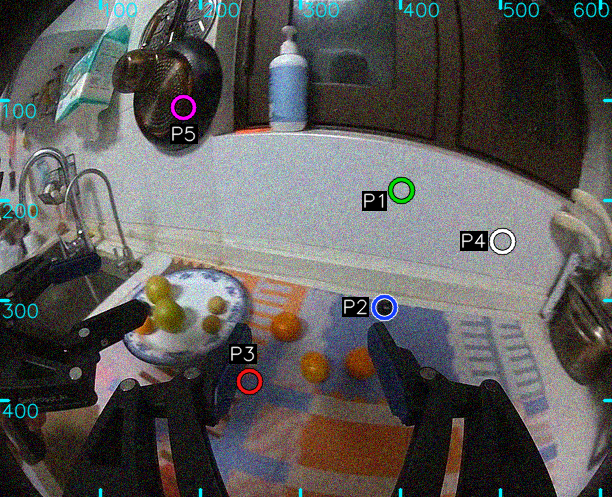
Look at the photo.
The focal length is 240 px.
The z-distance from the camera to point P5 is 27.2cm.
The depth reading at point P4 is 30.3cm.
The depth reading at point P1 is 31.6cm.
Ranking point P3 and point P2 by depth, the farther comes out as point P2.
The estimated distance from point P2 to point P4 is 24.4cm.
